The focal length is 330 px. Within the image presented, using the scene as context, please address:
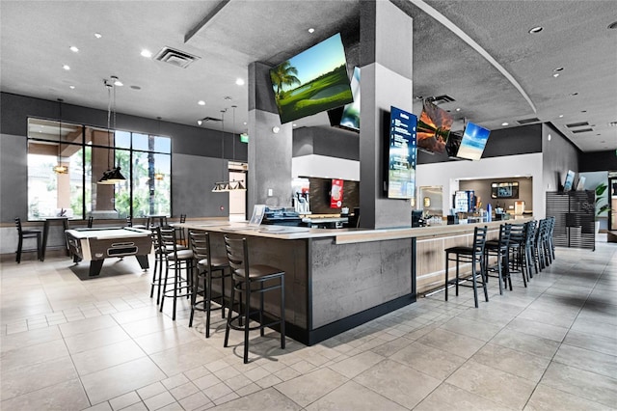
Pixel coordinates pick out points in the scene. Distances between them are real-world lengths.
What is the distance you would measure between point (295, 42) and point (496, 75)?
4.10m

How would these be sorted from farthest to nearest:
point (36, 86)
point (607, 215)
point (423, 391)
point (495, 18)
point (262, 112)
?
point (607, 215), point (36, 86), point (262, 112), point (495, 18), point (423, 391)

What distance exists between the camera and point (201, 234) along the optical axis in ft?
13.0

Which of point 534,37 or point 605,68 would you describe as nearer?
point 534,37

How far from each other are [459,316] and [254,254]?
8.77 feet

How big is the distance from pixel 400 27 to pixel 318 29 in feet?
3.92

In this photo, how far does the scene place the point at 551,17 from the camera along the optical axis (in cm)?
462

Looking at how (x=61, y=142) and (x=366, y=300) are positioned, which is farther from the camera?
(x=61, y=142)

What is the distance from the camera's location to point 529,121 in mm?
10383

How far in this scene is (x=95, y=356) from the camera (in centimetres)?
312

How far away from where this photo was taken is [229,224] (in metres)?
5.12

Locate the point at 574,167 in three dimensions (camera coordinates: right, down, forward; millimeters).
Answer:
(12151, -1742, 15102)

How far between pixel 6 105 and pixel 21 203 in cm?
250

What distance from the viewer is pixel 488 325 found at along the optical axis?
3844 millimetres

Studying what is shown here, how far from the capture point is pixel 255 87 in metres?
6.06

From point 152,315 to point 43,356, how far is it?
1.23 meters

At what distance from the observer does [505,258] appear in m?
5.71

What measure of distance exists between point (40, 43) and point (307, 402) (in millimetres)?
7128

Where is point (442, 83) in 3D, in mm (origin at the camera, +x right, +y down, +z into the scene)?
(2854, -2588, 7004)

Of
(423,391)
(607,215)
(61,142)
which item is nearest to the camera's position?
(423,391)

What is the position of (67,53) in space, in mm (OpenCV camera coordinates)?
(-4469, -2821, 6133)

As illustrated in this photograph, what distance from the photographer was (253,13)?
448cm

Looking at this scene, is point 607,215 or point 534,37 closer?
point 534,37
